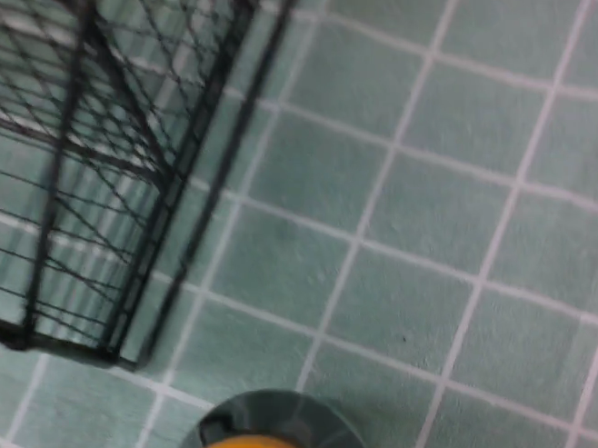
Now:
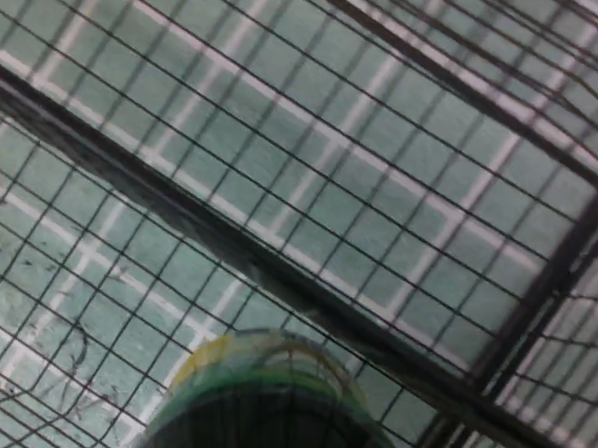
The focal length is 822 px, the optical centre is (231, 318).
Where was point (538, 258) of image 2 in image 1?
[241, 91]
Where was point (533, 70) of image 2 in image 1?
out of view
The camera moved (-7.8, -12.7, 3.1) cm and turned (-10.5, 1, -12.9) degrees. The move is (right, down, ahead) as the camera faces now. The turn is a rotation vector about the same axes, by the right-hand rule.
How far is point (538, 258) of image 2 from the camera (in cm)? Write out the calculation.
Same point in image 1: (241, 91)
Lens distortion: small
With the camera's turn undone = (241, 91) rotated by (10.5, -1, 12.9) degrees = (299, -73)
Parallax in y = -73 - 258 = -331 px
Pixels from centre = -73 - 318 = -391 px
Depth = (focal length · move down - pixels from centre · move ahead) / parallax = (822 · (-12.7) - (-391) · 3.1) / (-331) = (-10439.4 - (-1212.1)) / (-331) = -9227.3 / (-331) = 27.9 cm
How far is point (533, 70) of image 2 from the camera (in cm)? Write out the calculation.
Same point in image 1: out of view, so can't triangulate
Depth ≈ 27.8 cm
